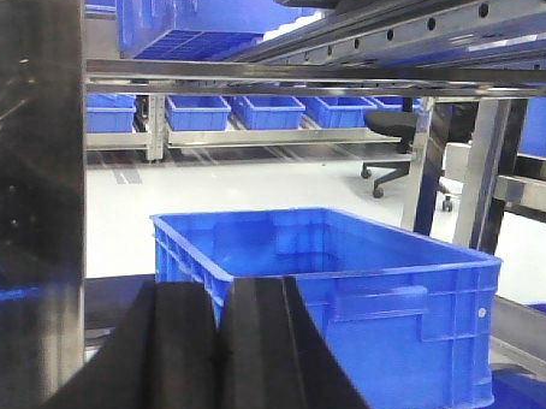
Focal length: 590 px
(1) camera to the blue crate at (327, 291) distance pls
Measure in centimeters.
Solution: The camera is 61.6 cm from the blue crate at (327, 291).
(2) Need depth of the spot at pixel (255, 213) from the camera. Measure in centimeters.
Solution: Roughly 99.9 cm from the viewpoint.
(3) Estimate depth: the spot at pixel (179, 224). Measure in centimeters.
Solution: Close to 93.5 cm.
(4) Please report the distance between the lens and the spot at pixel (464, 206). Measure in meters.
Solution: Approximately 1.040 m.
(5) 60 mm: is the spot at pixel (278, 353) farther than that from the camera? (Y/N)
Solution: Y.
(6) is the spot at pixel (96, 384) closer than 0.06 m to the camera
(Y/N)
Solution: N.
